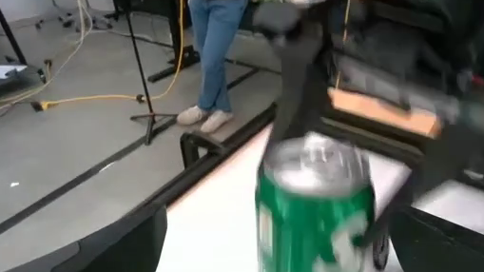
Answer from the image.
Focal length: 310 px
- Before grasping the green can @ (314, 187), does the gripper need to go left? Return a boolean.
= False
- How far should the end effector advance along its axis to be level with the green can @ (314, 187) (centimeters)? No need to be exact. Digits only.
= 3
